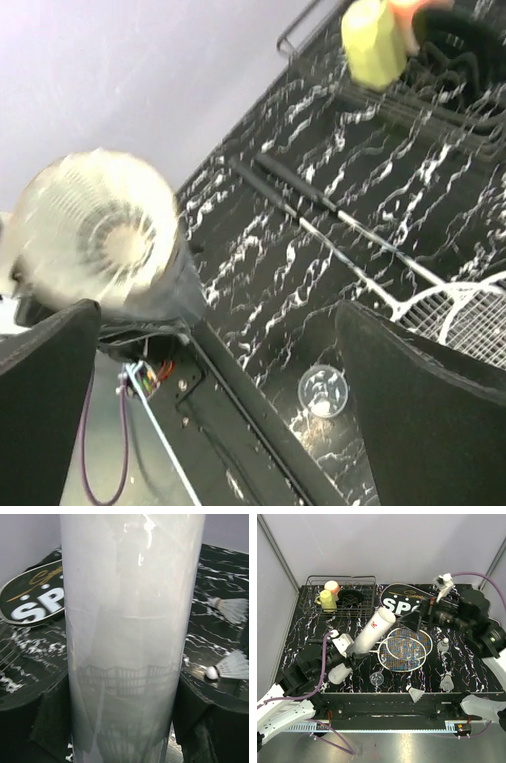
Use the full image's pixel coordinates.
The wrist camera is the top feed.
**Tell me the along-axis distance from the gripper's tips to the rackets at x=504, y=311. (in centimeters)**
16.5

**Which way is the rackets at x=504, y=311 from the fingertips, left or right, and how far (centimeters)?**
31.5 right

